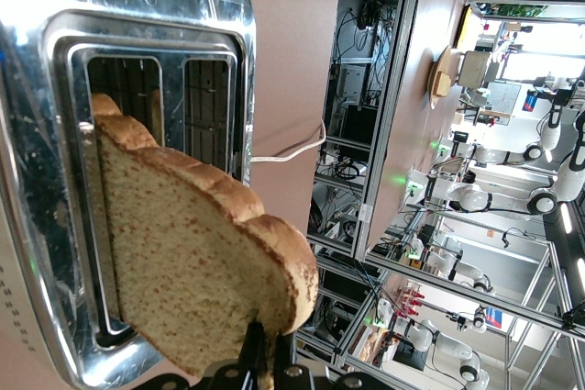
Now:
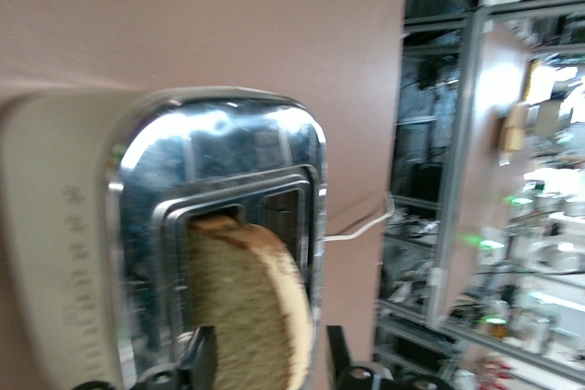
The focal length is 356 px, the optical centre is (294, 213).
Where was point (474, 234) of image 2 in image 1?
[399, 174]
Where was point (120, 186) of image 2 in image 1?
out of view
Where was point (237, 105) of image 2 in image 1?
out of view
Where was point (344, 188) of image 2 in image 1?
[278, 109]
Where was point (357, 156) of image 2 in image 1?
[292, 76]
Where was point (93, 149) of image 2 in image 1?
out of view
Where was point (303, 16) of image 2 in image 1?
out of view
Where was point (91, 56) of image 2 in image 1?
out of view
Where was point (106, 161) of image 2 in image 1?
out of view
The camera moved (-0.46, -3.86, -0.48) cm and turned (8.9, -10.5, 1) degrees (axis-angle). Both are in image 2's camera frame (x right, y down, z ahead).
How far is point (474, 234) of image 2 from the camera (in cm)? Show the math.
In image 1: (399, 174)
Lens distortion: small
With the camera's turn undone = (399, 174) rotated by (-8.9, 10.5, -1) degrees = (474, 226)
Shift in y = 226 − 234 = -8 px, too small to triangulate
Depth by eye ≈ 176.0 cm
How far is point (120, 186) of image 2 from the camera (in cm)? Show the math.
In image 1: out of view, so can't triangulate
Depth by eye ≈ 13.5 cm
